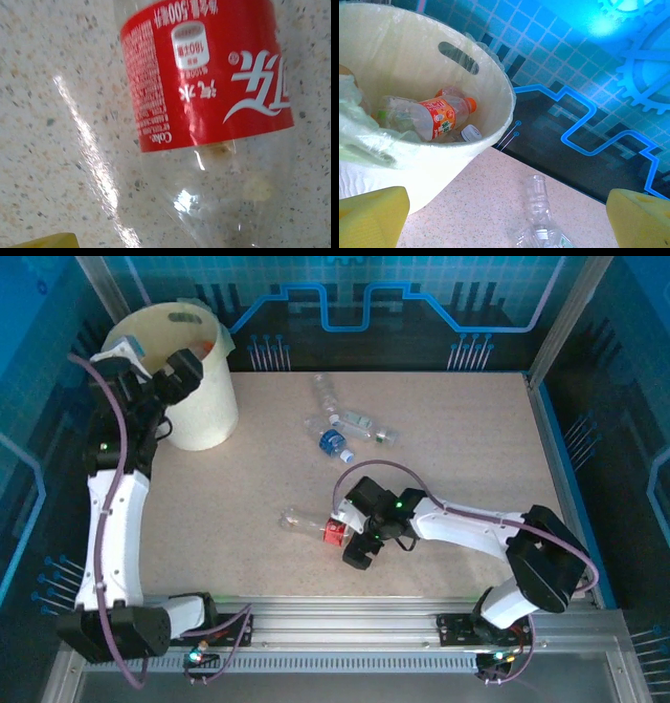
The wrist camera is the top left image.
What would it take, sideways and vertically, for the arm to point at the red label at 201,69? Round it. Don't use digits.

Zero centimetres left; six centimetres up.

Please tell me the depth of the red label at 201,69 as seen from the camera. Round it. Don't use digits.

Eight centimetres.

